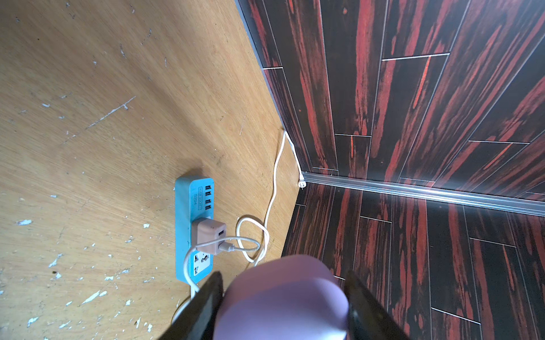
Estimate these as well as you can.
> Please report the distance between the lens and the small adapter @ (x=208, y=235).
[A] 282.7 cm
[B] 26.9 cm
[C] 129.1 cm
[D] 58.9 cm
B
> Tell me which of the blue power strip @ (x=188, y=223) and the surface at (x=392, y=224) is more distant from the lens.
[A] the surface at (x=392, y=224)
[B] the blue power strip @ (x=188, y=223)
A
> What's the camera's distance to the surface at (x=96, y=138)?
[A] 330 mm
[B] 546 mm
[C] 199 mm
C
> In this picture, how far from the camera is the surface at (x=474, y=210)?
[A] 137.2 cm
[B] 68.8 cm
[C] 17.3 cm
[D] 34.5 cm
B
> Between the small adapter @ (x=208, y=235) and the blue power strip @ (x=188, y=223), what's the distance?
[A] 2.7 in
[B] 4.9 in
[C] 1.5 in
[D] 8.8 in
C
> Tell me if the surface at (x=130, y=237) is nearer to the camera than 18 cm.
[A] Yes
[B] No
B
